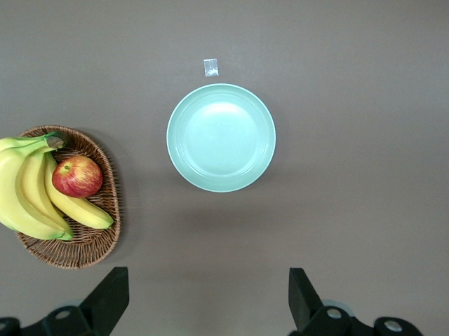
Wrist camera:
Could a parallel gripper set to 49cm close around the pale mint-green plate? yes
